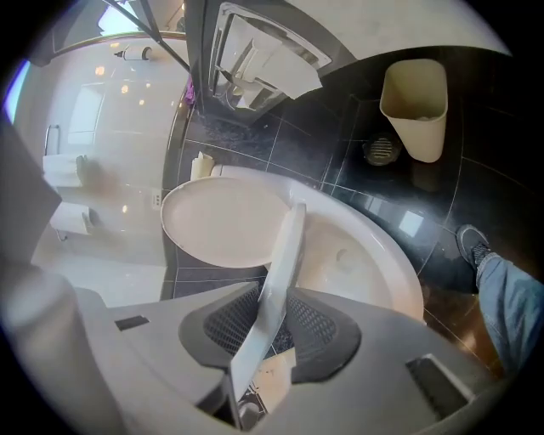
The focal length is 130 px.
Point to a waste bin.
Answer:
(415, 108)

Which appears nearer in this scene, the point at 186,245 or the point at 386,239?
the point at 386,239

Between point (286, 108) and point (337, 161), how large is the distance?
0.44m

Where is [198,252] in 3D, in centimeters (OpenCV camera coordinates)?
(-28.5, 12.1, 44.6)

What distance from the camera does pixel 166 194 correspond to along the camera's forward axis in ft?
1.57

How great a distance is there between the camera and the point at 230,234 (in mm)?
453

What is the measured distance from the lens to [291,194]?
1.576 feet

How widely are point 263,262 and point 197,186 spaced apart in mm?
376

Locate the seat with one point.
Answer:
(286, 263)

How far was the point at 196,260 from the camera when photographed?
692 millimetres

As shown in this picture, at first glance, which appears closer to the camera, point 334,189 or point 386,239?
point 386,239

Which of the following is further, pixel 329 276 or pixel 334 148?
pixel 334 148

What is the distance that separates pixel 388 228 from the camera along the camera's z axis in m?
0.46

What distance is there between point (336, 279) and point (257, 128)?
75.4 cm

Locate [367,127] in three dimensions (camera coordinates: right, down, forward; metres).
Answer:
(0.536, -0.530, 0.532)

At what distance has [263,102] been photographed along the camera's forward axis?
273 millimetres

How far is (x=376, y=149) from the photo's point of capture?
50.5 centimetres

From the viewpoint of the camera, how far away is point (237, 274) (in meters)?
0.78

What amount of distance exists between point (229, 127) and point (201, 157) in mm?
188
